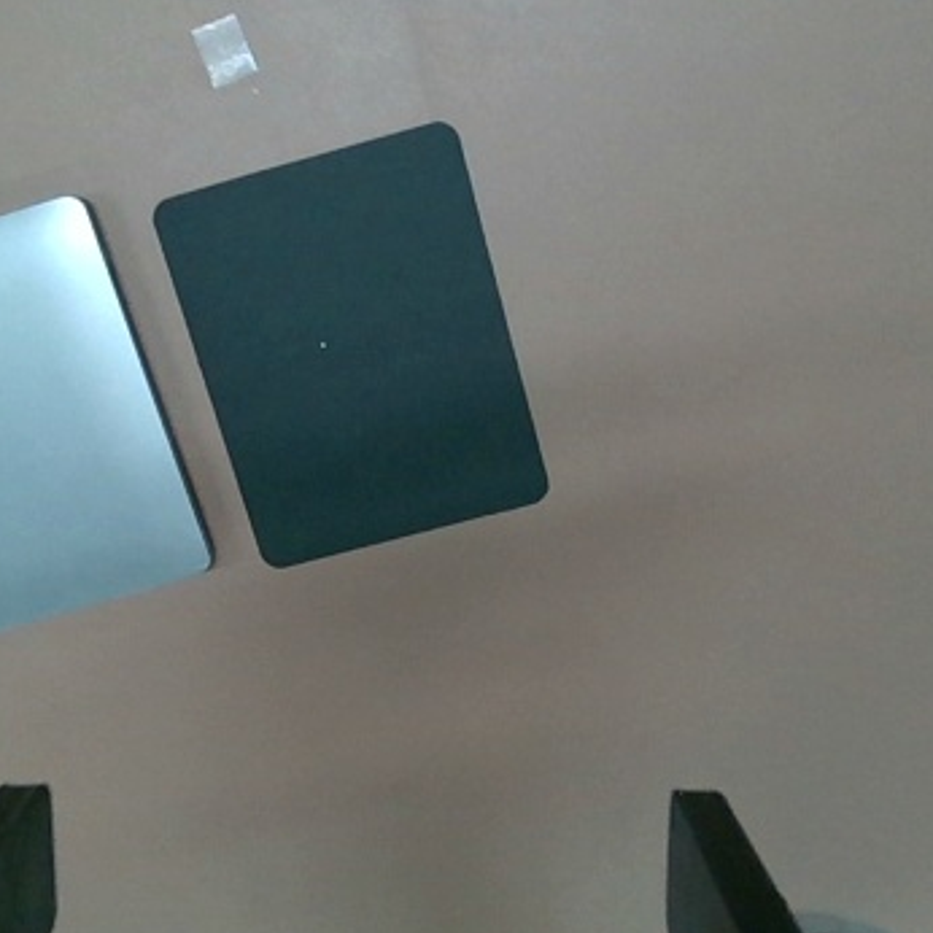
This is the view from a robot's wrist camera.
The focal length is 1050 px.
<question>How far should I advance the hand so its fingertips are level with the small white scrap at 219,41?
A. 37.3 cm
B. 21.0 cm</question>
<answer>A. 37.3 cm</answer>
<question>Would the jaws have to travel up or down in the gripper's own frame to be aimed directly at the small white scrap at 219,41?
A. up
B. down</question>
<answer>A. up</answer>
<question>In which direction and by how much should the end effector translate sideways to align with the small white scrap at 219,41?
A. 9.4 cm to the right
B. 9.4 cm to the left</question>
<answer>B. 9.4 cm to the left</answer>
